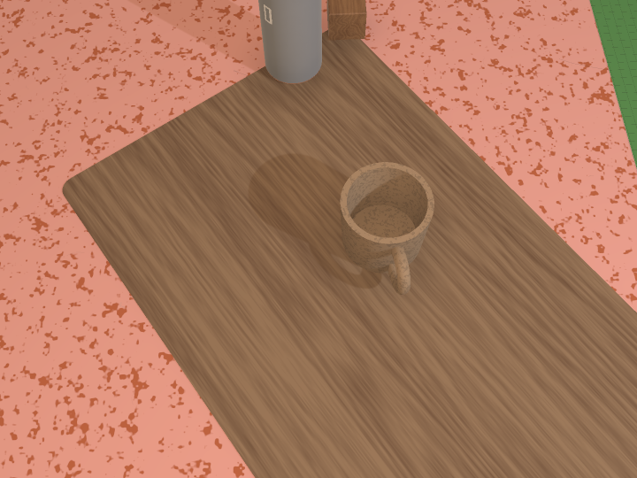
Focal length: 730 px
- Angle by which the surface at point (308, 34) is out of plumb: 0 degrees
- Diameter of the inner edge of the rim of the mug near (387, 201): 6 centimetres
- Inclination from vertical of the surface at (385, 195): 3 degrees
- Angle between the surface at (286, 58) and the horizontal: 90 degrees
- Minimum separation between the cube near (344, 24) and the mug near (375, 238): 18 centimetres
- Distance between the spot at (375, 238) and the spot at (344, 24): 25 centimetres
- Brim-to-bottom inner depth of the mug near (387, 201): 5 centimetres
